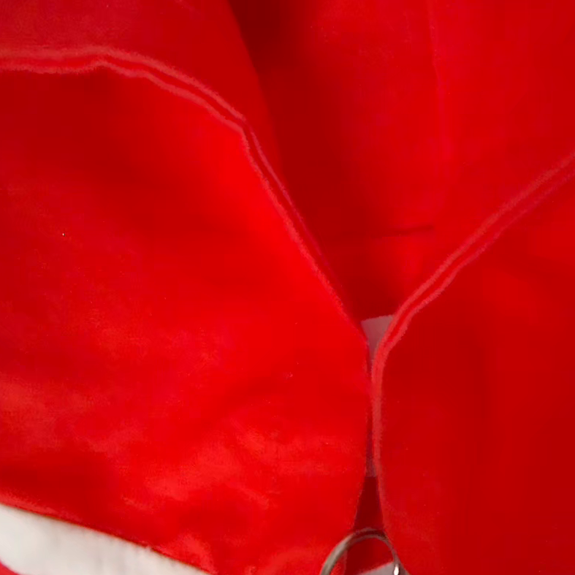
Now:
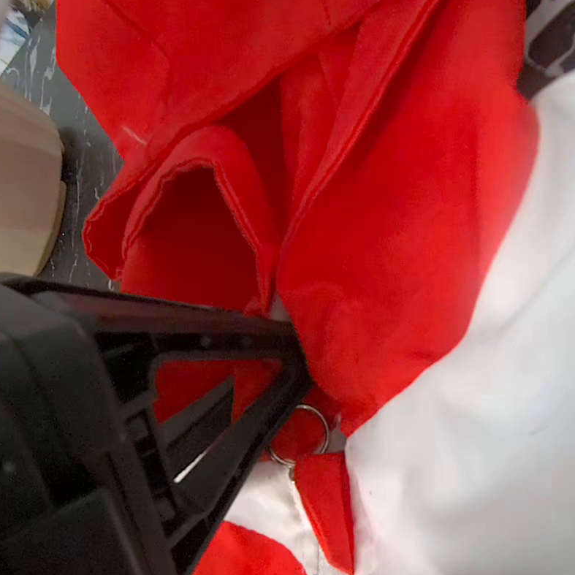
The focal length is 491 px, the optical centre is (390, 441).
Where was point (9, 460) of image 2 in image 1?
moved
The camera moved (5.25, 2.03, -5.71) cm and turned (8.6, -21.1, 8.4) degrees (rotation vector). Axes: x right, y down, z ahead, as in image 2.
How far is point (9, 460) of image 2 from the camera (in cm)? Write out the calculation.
In image 1: it moved, so can't triangulate
Estimated depth ≈ 7.3 cm
